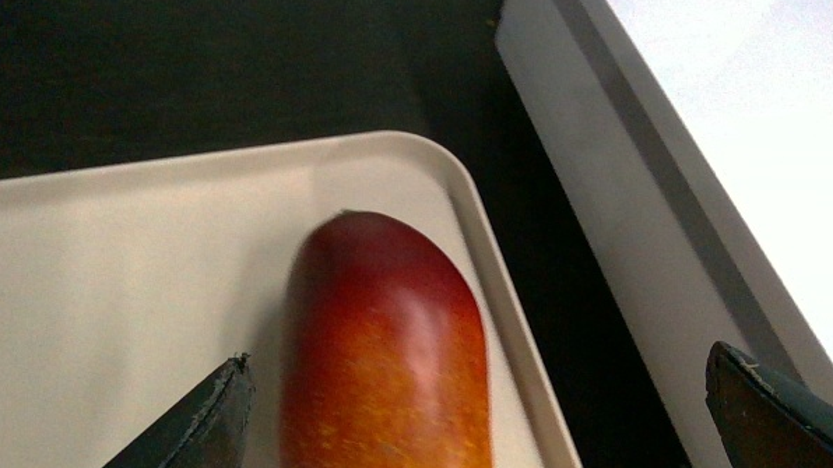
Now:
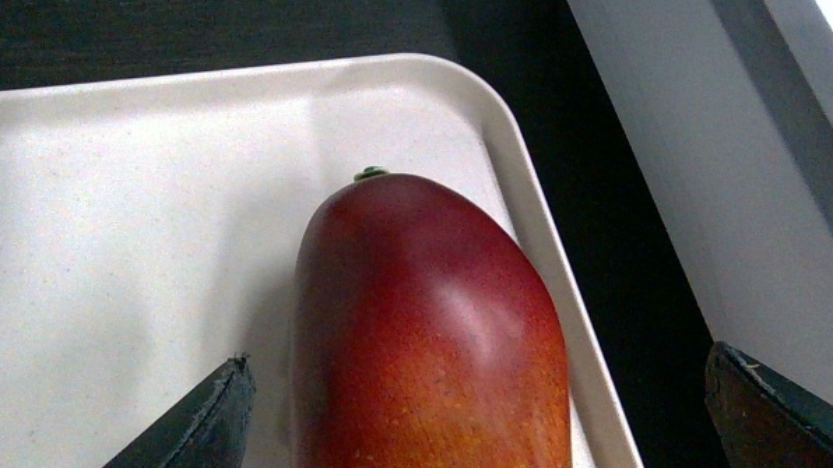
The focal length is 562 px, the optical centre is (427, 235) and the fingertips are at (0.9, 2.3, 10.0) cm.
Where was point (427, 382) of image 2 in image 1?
[367, 345]
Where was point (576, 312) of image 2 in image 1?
[512, 310]
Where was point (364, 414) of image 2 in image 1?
[320, 366]
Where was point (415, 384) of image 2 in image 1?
[358, 346]
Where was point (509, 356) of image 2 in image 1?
[431, 330]
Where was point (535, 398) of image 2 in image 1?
[449, 358]
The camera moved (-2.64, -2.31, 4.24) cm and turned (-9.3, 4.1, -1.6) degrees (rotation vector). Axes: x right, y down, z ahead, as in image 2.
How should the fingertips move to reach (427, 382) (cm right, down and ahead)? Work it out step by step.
Match in image 1: (367, 345)
Lens distortion: small
Corrected for the turn = (367, 345) rotated by (9.3, -4.1, 1.6) degrees = (326, 251)
Shift in y = 251 - 382 = -131 px
Pixels from centre = 251 - 235 = 16 px
Depth = (focal length * move down - pixels from centre * move ahead) / shift = (562 * (-2.31) - 16 * 4.24) / (-131) = (-1298.22 - 67.84) / (-131) = -1366.06 / (-131) = 10.4 cm
Right of the camera = (x - centre x) * depth / focal length = (427 - 427) * 10.4 / 562 = 0.0 cm
Down from the camera = (y - centre y) * depth / focal length = (382 - 235) * 10.4 / 562 = 2.7 cm
From the fingertips = (right, down, depth) - fingertips = (0.0, 2.7, 10.4) - (0.9, 2.3, 10.0) = (-0.9, 0.4, 0.4) cm
Between the fingers? yes
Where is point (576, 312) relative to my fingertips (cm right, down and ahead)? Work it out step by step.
Match in image 1: (512, 310)
Lens distortion: small
Corrected for the turn = (512, 310) rotated by (9.3, -4.1, 1.6) degrees = (470, 220)
Shift in x = 470 - 576 = -106 px
Pixels from centre = 470 - 427 = 43 px
Depth = (focal length * move right - pixels from centre * move ahead) / shift = (562 * (-2.64) - 43 * 4.24) / (-106) = (-1483.68 - 182.32) / (-106) = -1666 / (-106) = 15.7 cm
Right of the camera = (x - centre x) * depth / focal length = (576 - 427) * 15.7 / 562 = 4.2 cm
Down from the camera = (y - centre y) * depth / focal length = (312 - 235) * 15.7 / 562 = 2.2 cm
From the fingertips = (right, down, depth) - fingertips = (4.2, 2.2, 15.7) - (0.9, 2.3, 10.0) = (3.3, -0.1, 5.7) cm
Between the fingers? no
